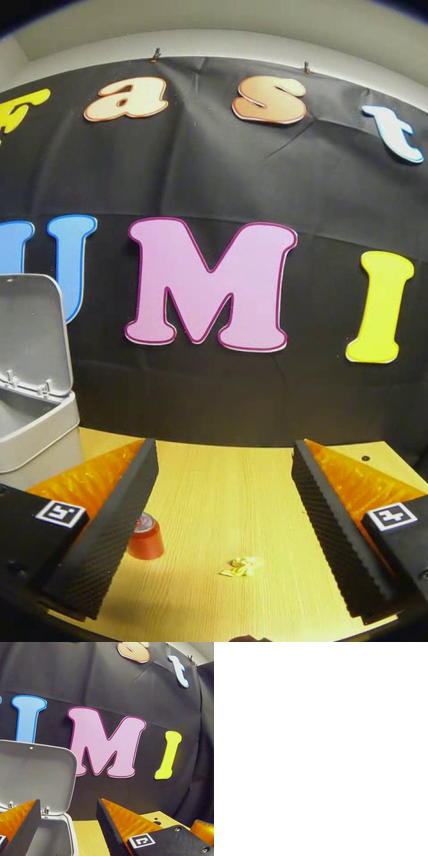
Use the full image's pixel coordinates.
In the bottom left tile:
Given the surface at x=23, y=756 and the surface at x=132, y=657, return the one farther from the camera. surface at x=132, y=657
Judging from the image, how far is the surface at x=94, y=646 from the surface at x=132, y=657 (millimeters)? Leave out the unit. 200
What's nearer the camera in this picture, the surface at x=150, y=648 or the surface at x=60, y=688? surface at x=60, y=688
